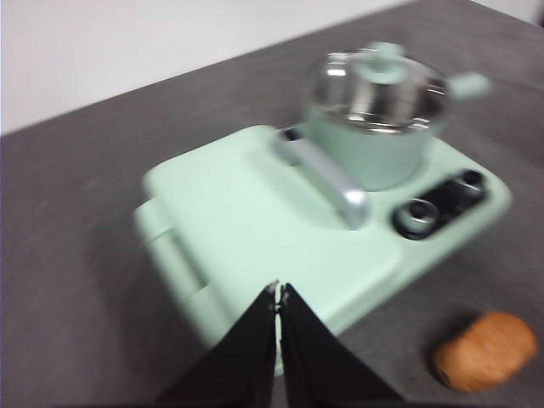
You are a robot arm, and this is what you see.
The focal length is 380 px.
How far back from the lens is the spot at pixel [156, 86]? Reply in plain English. I'd estimate 0.718 meters.
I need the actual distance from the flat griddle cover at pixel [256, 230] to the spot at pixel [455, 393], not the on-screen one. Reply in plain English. I'd say 0.234 meters.
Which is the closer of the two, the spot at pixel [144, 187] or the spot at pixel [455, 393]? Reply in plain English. The spot at pixel [455, 393], it seems.
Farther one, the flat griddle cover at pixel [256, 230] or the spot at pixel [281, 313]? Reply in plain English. My answer is the flat griddle cover at pixel [256, 230].
